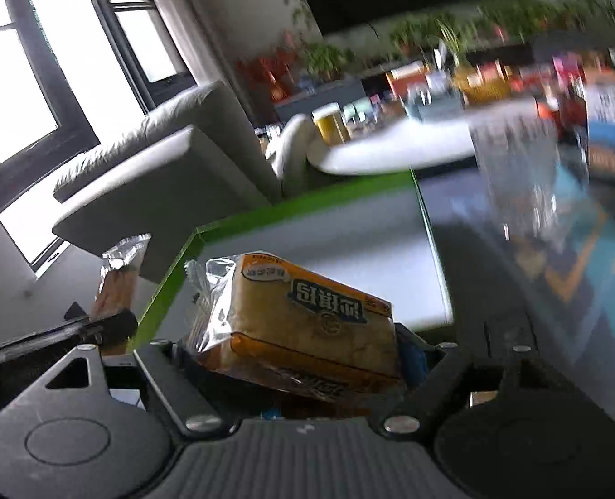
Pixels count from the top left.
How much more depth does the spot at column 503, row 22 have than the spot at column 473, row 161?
1042 mm

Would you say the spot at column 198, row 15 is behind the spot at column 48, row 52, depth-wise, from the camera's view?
yes

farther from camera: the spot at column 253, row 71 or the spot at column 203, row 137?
the spot at column 253, row 71

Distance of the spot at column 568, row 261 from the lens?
228 mm

